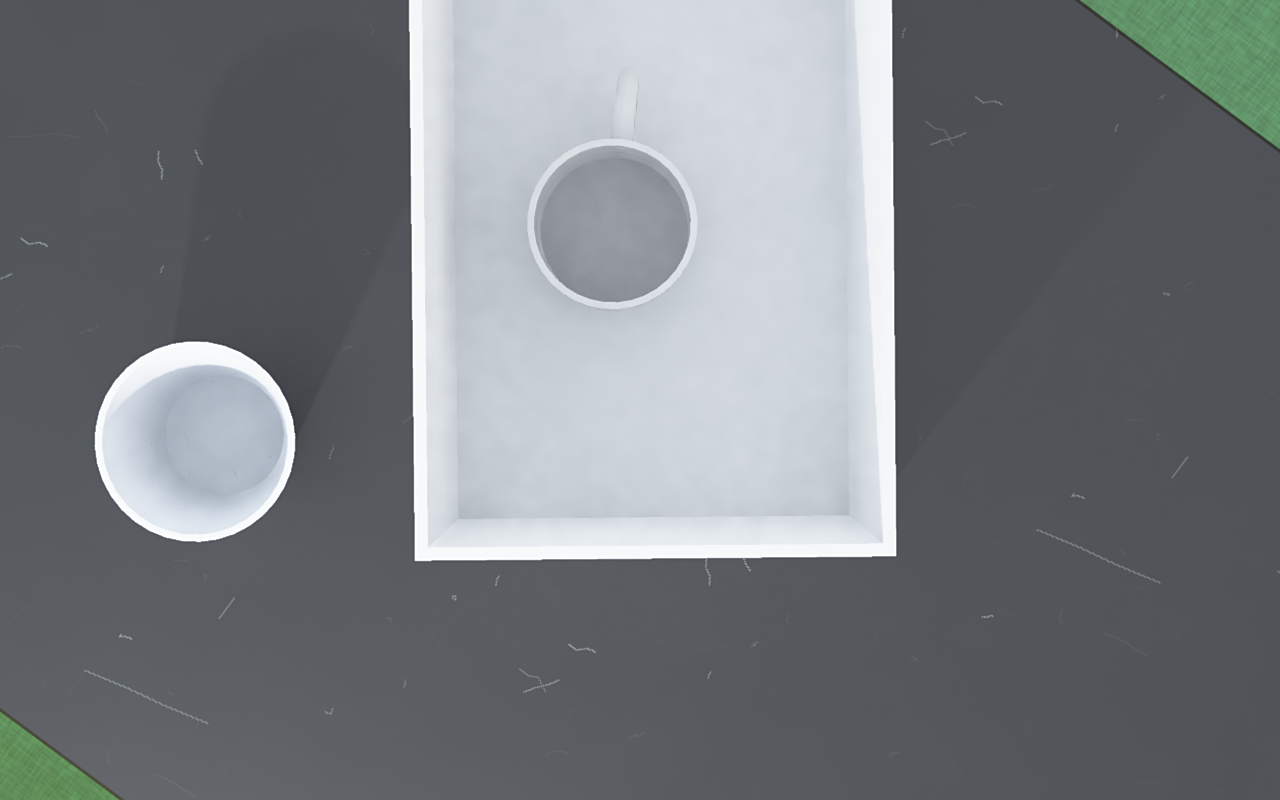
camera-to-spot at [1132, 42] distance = 152 cm.
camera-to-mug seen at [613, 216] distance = 151 cm.
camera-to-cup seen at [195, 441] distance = 152 cm.
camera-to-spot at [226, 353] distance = 142 cm.
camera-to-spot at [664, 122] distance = 152 cm.
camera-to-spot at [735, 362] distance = 152 cm.
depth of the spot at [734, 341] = 152 cm.
